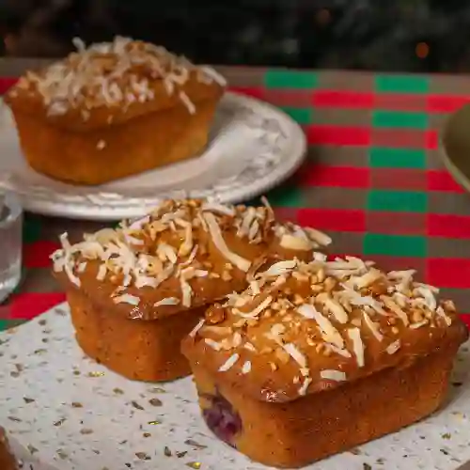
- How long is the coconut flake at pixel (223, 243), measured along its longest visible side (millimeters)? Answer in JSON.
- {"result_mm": 25}
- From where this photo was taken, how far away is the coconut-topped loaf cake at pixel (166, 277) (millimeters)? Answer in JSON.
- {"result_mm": 584}
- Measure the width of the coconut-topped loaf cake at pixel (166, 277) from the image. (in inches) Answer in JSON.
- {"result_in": 2.1}
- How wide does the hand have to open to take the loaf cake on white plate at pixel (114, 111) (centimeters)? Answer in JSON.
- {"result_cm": 6.0}
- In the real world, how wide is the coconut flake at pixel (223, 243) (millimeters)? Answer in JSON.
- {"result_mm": 3}
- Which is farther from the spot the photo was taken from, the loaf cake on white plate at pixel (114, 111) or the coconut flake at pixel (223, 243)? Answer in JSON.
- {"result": "loaf cake on white plate"}
